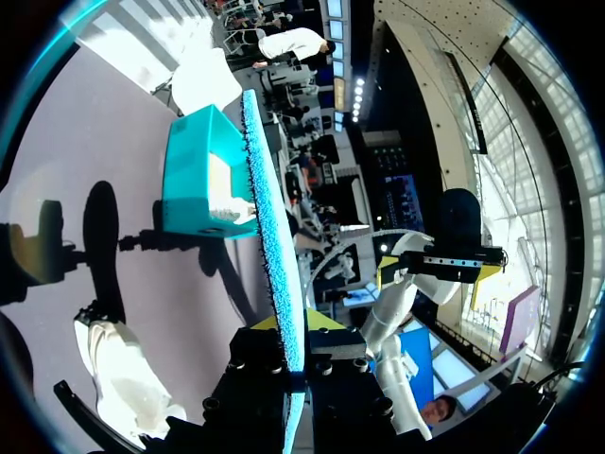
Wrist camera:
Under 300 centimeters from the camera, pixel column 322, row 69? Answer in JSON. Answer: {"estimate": false}
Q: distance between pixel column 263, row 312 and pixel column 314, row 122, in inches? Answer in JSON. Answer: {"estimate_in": 252.8}
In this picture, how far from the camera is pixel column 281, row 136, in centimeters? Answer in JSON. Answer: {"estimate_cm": 202.3}
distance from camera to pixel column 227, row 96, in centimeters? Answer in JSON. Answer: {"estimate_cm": 118.2}
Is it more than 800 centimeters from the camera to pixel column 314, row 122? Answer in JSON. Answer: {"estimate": false}
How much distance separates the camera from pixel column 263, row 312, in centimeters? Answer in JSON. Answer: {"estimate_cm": 87.7}
